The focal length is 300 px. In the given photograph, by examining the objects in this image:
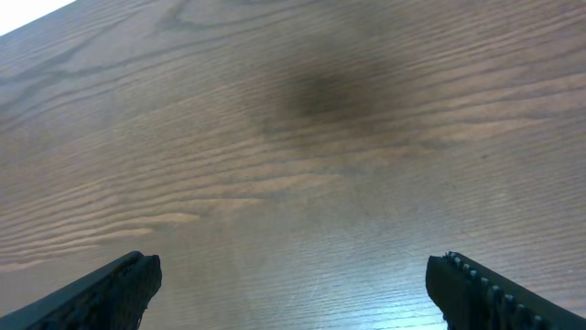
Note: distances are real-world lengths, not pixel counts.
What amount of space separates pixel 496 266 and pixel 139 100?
0.42 metres

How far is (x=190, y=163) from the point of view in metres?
0.34

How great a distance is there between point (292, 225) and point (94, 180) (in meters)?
0.26

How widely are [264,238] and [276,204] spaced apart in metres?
0.04

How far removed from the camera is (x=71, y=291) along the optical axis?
69mm

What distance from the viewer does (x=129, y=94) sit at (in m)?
0.37

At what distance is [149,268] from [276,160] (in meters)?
0.22

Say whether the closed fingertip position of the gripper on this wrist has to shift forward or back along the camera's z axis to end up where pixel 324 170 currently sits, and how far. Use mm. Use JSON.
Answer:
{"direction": "forward", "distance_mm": 204}

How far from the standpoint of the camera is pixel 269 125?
0.32m

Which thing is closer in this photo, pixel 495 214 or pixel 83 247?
pixel 495 214

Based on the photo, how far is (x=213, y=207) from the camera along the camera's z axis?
1.053 ft

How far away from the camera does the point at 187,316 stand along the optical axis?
309mm

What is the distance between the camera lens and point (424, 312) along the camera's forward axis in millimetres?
259

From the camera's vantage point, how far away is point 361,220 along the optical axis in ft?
0.93

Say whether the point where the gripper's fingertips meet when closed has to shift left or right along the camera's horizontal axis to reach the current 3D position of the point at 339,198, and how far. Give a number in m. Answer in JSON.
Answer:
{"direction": "right", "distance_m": 0.044}

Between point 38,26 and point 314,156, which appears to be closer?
point 314,156

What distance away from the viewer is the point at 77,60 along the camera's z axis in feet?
1.32

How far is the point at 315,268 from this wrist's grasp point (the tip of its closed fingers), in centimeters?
20.3

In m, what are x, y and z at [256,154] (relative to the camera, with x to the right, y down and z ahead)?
(-0.041, -0.012, 0.319)

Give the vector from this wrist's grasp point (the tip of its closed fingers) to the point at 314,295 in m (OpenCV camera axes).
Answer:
(0.019, 0.090, 0.187)

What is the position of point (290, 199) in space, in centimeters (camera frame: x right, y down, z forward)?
(-0.5, 3.5, 30.3)

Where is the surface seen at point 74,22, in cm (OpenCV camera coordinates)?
(-31.1, -20.1, 41.5)

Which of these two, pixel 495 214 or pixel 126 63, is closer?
pixel 495 214

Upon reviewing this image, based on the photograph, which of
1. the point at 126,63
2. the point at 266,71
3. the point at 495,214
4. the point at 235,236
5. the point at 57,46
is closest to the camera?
the point at 495,214

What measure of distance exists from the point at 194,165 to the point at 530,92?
1.114 feet

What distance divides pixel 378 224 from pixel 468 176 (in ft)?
0.30

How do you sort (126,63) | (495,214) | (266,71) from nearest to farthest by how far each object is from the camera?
(495,214), (266,71), (126,63)
